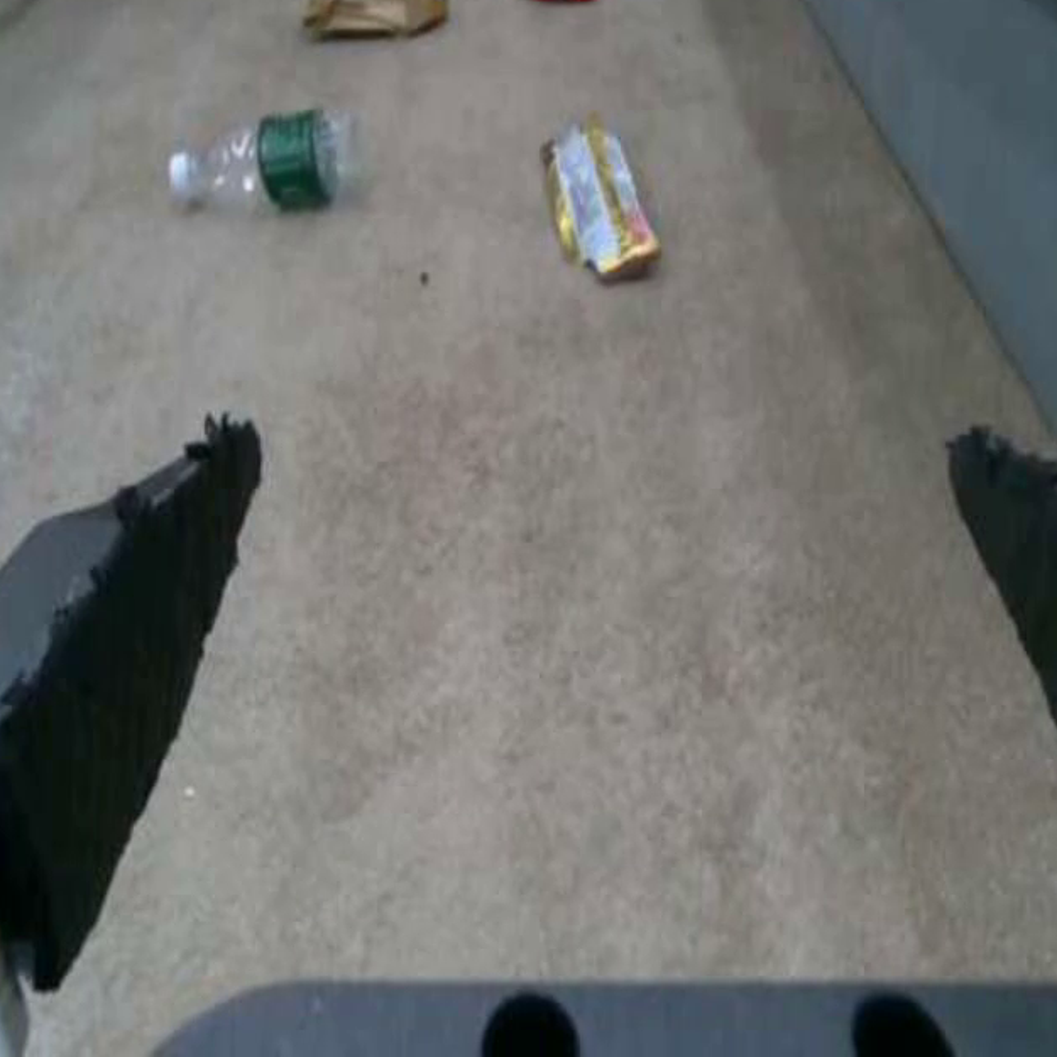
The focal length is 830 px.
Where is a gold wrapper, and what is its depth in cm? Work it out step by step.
Position in the image: (604, 230)
Edges: (555, 221), (634, 190)
Size in the image = sqrt((634 - 555)**2 + (221 - 190)**2) = 85 px
True size ~ 7.0 cm
Distance = focal length * true size / size in the image = 830 * 7.0 / 85 = 68.4 cm
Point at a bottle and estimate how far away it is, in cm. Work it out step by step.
Position in the image: (295, 163)
Edges: (169, 165), (355, 157)
Size in the image = sqrt((355 - 169)**2 + (165 - 157)**2) = 186 px
True size ~ 17.2 cm
Distance = focal length * true size / size in the image = 830 * 17.2 / 186 = 76.8 cm
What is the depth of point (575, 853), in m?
0.382
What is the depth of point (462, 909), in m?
0.369
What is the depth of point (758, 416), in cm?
56.0
